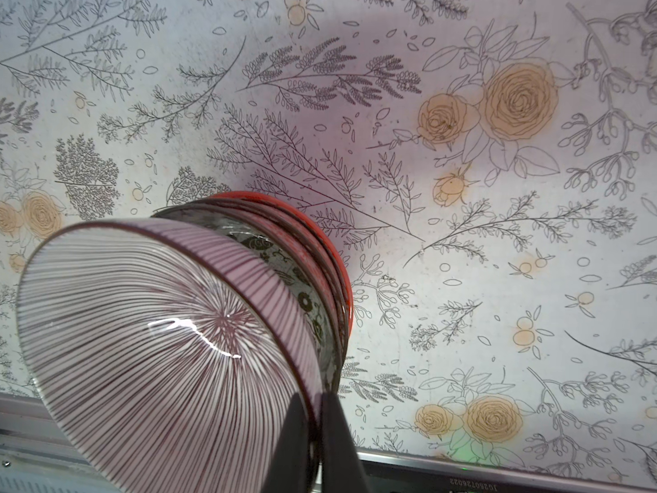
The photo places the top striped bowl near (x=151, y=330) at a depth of 0.13 m.
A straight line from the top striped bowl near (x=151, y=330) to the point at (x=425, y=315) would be 0.17 m long.
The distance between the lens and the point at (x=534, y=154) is 0.18 m.
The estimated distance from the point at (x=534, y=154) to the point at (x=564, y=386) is 0.15 m.
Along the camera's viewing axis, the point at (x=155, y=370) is 0.13 m out.
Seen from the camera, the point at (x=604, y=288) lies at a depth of 0.19 m.
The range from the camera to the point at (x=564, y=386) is 0.22 m.
